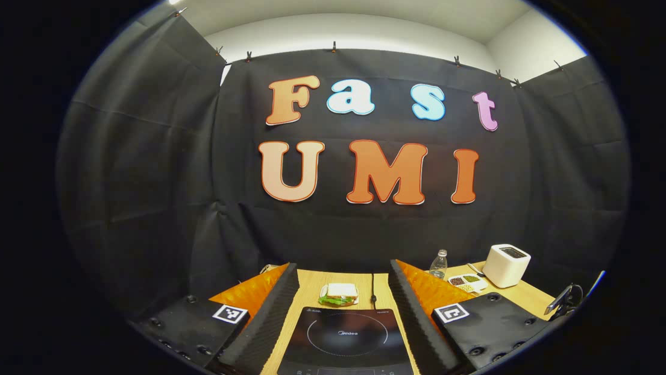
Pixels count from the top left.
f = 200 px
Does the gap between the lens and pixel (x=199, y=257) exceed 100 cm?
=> no
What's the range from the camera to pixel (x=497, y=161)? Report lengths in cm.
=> roughly 74.8 cm
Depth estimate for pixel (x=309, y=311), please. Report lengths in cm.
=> roughly 46.7 cm
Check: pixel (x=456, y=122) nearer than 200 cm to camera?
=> yes
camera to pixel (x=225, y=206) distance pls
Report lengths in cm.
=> roughly 85.6 cm
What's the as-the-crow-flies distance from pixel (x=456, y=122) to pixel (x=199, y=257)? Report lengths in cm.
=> roughly 141.3 cm
